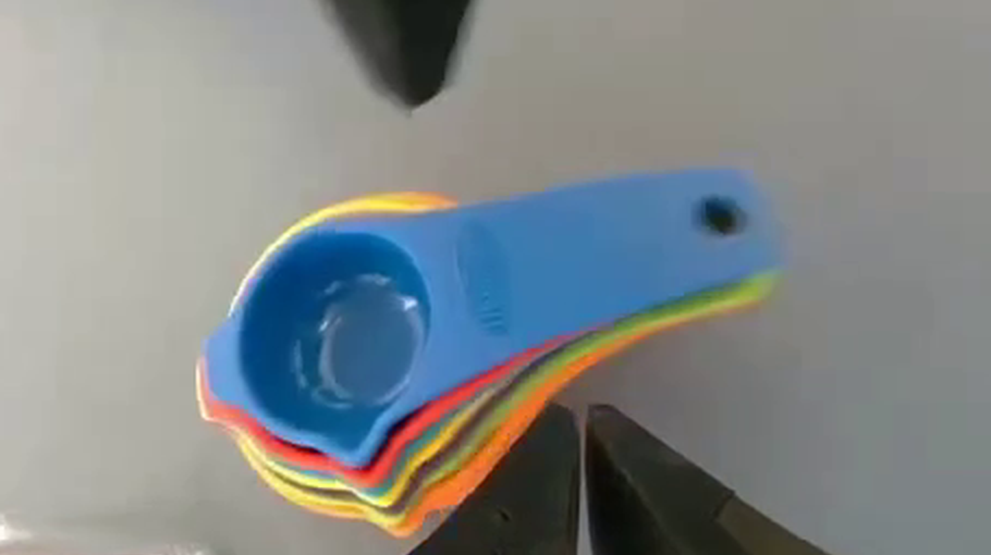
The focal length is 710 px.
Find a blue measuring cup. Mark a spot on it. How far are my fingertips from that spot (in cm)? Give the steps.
Where the fingertips would meet: pixel (581, 434), depth ≈ 11.0 cm
Blue measuring cup: pixel (395, 301), depth ≈ 17.0 cm
Forward = object depth − fingertip depth = 17.0 − 11.0 = 6.0 cm
Right of the fingertips ≈ -3.9 cm
Down from the fingertips ≈ -2.1 cm
Distance = √(forward² + right² + down²) = √(6.0² + (-3.9)² + (-2.1)²) = 7.5 cm
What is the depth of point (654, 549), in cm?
6.9
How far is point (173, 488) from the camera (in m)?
0.236
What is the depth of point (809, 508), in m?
0.190
